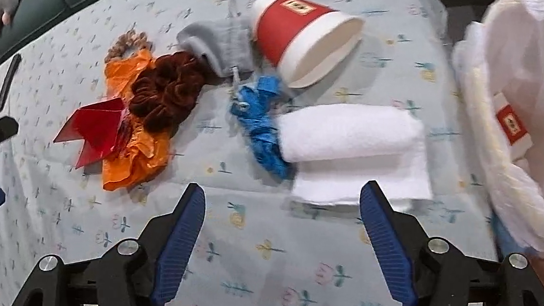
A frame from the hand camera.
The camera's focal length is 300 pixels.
**Jaw opening for the red paper cup seen at (305, 37) in mm? Reply in plain English.**
85 millimeters, roughly.

**Distance, the dark red scrunchie seen at (165, 90) to the red paper cup seen at (305, 37) in mm? Reply in plain English.**
Around 131 millimeters.

